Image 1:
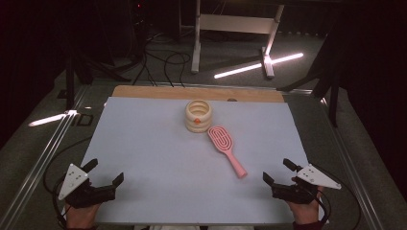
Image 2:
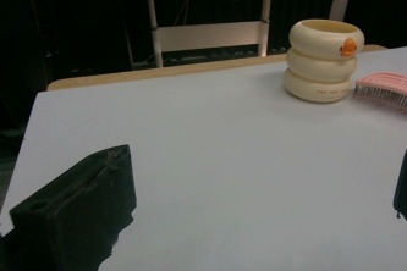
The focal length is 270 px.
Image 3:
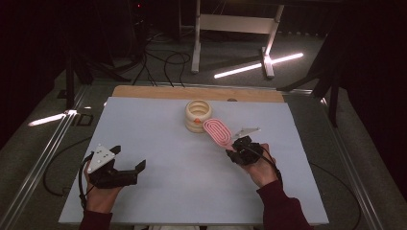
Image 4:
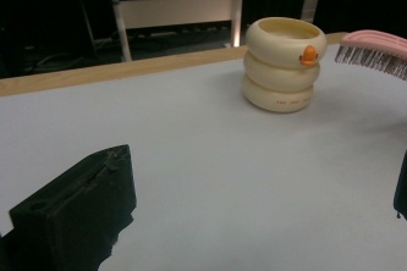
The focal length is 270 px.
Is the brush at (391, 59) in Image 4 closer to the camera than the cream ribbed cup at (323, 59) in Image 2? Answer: Yes.
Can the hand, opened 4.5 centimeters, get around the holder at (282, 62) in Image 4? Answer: No.
